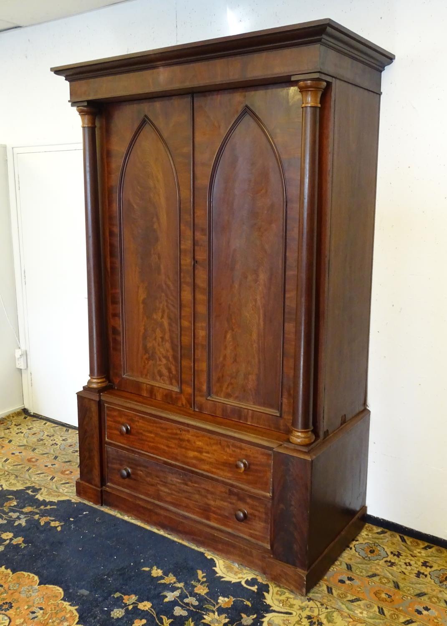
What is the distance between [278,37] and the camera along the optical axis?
6.06ft

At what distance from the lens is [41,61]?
331cm

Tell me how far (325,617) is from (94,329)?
5.09 feet

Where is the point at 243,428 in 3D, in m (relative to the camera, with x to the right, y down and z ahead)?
(0.08, 0.47, 2.25)

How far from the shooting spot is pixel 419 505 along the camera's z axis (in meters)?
2.48

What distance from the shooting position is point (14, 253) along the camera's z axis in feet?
12.1

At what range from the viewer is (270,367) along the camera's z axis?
7.16 feet

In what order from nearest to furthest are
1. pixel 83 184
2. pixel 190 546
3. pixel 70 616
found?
1. pixel 70 616
2. pixel 190 546
3. pixel 83 184

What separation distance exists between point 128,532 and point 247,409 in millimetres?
838

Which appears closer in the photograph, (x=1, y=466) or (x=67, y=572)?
(x=67, y=572)

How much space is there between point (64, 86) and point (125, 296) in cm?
149

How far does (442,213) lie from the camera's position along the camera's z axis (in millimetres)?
2240

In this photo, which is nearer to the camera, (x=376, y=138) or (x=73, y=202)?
(x=376, y=138)

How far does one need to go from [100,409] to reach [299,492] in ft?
3.54

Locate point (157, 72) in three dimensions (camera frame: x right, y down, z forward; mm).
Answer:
(-265, -958, 2197)

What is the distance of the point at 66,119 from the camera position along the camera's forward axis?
3260 millimetres

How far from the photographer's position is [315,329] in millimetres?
2092

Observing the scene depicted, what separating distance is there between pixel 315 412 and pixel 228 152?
1.07 meters

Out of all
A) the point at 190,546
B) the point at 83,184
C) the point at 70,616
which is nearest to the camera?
the point at 70,616

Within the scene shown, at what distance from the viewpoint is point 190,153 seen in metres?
2.25

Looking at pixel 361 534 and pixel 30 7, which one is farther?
pixel 30 7

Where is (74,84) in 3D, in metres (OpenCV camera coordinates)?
(-0.66, -1.02, 2.45)

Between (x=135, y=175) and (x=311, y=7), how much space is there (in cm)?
105
